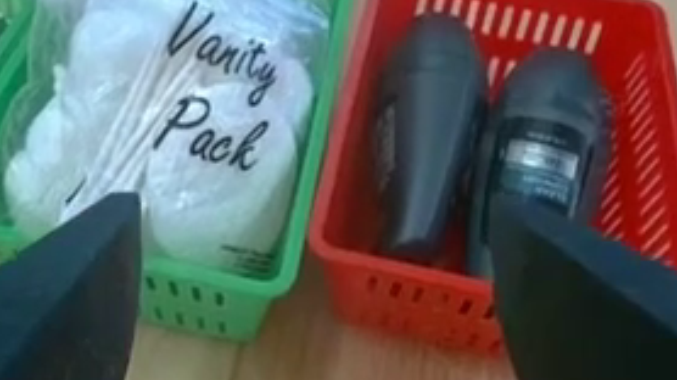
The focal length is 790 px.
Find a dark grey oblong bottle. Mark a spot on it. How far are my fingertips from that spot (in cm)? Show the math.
Where the fingertips would meet: at (329, 221), depth ~ 11.0 cm
Dark grey oblong bottle: at (432, 98), depth ~ 28.9 cm
Ahead = object depth - fingertip depth = 28.9 - 11.0 = 17.9 cm
Right of the fingertips ~ 5.4 cm
Down from the fingertips ~ -1.3 cm
Total distance = sqrt(ahead**2 + right**2 + down**2) = sqrt(17.9**2 + 5.4**2 + (-1.3)**2) = 18.7 cm
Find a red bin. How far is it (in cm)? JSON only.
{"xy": [405, 298], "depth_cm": 23.7}
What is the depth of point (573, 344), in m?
0.08
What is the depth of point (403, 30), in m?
0.33
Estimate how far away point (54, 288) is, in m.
0.07
